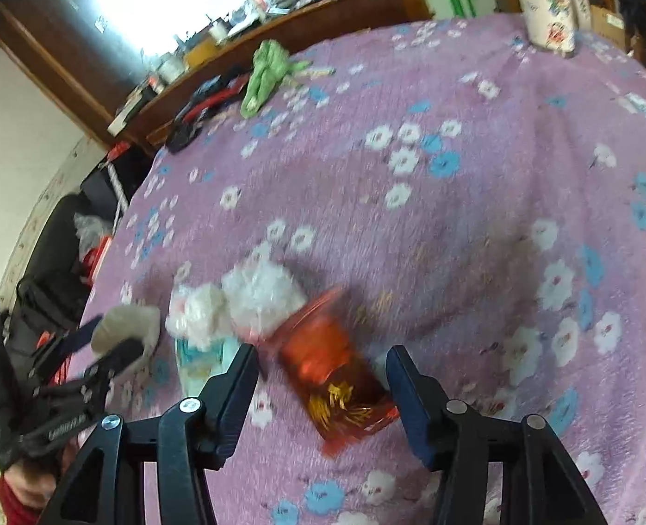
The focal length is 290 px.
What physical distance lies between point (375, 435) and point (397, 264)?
3.69 inches

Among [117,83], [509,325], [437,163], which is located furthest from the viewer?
[117,83]

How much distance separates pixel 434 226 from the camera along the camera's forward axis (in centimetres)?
16.1

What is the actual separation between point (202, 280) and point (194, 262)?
30 mm

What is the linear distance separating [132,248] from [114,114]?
1.069 meters

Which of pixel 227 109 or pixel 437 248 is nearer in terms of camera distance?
pixel 437 248

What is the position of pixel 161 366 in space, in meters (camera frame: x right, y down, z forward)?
(-0.137, 0.086, 0.201)

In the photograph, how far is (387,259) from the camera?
164mm

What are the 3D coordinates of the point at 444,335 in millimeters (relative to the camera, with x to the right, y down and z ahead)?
(59, 35, 127)

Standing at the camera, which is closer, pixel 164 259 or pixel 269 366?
pixel 269 366

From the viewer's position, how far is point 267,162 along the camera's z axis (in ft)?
0.897

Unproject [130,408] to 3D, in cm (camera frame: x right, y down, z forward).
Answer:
(-18.1, 13.4, 19.4)

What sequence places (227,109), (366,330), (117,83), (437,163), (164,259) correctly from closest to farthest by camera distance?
1. (366,330)
2. (437,163)
3. (164,259)
4. (227,109)
5. (117,83)

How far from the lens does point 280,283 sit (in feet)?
0.465

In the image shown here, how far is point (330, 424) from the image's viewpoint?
0.340ft

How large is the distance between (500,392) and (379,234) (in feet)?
0.381

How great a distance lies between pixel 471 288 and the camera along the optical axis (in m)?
0.132

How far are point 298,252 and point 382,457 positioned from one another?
139 millimetres

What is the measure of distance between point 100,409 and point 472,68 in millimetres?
442

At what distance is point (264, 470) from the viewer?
0.126 m

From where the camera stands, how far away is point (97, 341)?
0.172 metres

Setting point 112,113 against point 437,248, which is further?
point 112,113

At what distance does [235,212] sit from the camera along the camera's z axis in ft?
0.823
